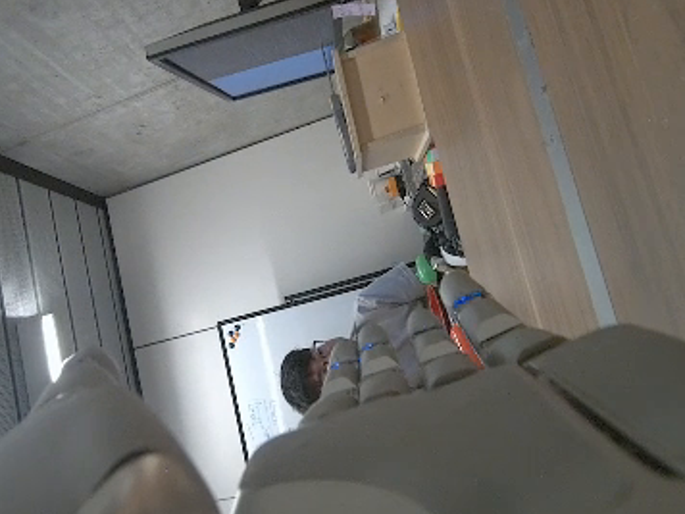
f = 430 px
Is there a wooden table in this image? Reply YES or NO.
YES

